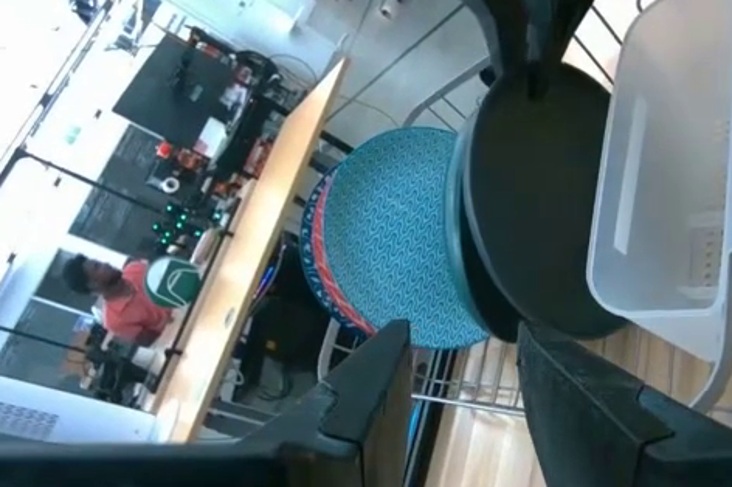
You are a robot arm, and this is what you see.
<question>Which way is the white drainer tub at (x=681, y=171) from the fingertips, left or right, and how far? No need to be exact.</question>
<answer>15 centimetres right</answer>
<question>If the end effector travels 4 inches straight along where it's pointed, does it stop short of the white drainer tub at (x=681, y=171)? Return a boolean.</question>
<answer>True</answer>
